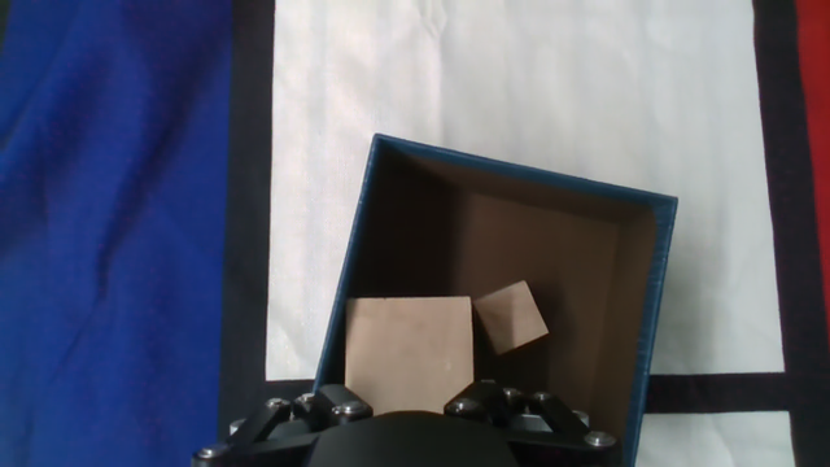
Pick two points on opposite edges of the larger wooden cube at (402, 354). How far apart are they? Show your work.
Physical span ≈ 5.9 cm
Endpoints: (345, 356), (472, 353)
Span in the image = √((472 - 345)² + (356 - 353)²) = 127 px
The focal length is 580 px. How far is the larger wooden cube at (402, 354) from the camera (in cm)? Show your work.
Depth = focal length × physical span / span in the image = 580 × 5.9 / 127 = 26.9 cm
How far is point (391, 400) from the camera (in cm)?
26.8
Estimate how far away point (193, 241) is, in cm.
33.9
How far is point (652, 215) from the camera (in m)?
0.287
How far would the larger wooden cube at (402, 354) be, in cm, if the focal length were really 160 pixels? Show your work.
Depth = focal length × physical span / span in the image = 160 × 5.9 / 127 = 7.4 cm
